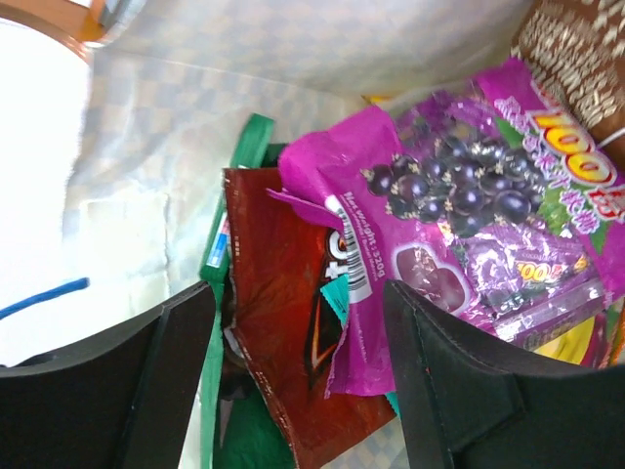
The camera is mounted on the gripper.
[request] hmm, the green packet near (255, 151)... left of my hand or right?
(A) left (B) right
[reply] (A)
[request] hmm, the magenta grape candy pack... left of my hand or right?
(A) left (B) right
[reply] (B)
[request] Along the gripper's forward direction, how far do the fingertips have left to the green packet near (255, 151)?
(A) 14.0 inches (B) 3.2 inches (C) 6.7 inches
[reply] (B)
